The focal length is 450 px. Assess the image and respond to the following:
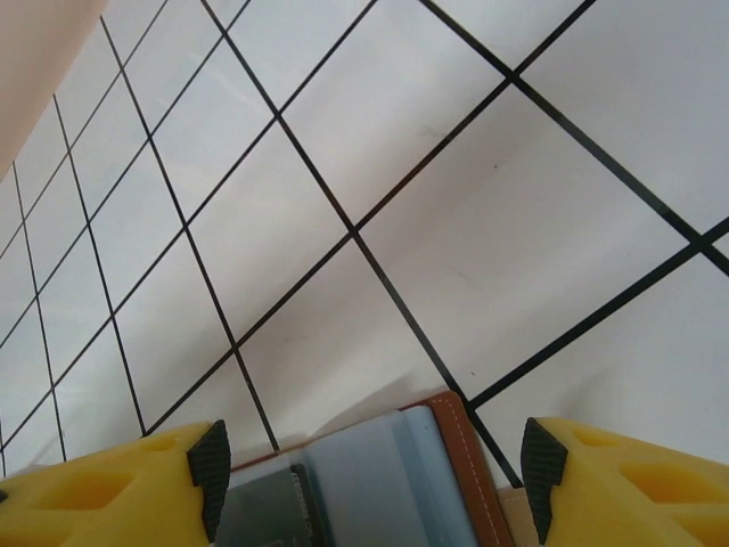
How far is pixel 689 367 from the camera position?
0.143 m

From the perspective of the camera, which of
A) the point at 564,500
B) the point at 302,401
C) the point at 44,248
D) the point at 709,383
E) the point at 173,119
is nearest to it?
the point at 564,500

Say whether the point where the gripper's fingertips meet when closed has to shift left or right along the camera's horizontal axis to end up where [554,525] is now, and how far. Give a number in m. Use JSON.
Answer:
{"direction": "right", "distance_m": 0.032}

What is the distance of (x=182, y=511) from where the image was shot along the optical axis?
0.073 metres

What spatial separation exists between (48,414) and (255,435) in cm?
24.2

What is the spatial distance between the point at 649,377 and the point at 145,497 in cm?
15.2

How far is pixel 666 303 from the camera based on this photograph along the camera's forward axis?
149 millimetres

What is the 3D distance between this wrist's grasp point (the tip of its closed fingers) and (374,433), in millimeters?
110

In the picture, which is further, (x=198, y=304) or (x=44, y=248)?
(x=44, y=248)

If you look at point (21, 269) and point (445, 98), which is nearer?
point (445, 98)

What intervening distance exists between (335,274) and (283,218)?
0.171ft

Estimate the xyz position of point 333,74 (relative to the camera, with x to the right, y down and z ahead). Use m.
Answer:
(-0.017, -0.114, 0.251)

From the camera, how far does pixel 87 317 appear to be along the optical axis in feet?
1.177

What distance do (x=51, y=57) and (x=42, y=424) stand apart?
37.5 centimetres

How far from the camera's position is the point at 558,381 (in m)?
0.163

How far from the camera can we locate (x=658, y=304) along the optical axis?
150mm

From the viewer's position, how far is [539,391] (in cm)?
16.6

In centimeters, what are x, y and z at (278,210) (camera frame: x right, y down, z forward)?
(-4.9, -3.9, 25.8)

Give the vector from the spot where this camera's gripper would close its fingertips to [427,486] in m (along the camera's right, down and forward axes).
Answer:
(0.023, 0.048, 0.085)

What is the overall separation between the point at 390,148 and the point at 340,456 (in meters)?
0.148

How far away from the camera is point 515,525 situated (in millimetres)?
161

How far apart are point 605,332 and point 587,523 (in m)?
0.106

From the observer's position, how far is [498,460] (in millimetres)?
170

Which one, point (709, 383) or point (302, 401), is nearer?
point (709, 383)

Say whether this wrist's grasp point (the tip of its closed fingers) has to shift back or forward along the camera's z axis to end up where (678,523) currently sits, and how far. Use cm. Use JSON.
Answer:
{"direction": "back", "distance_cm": 3.8}

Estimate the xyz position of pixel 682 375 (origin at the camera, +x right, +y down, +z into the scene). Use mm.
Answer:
(103, 31, 143)

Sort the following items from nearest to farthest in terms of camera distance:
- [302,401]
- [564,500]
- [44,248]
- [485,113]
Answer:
1. [564,500]
2. [485,113]
3. [302,401]
4. [44,248]
